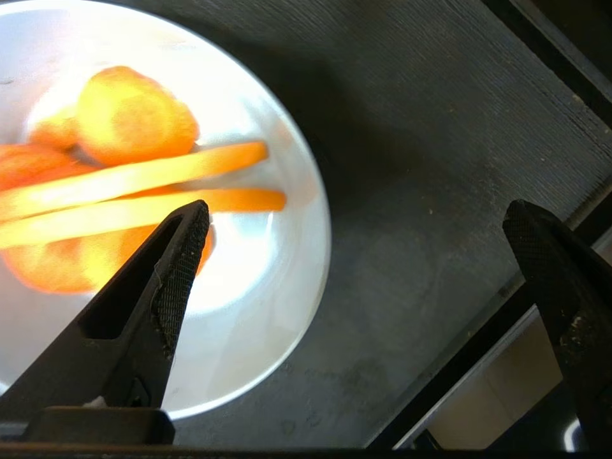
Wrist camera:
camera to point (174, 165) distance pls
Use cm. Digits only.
13.7
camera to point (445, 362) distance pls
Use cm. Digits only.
19.3
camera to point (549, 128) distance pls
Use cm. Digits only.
16.0
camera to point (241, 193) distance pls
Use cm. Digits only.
15.0
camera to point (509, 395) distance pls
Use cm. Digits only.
19.7
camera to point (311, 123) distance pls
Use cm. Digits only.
15.8
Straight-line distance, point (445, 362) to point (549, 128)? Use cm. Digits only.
11.4
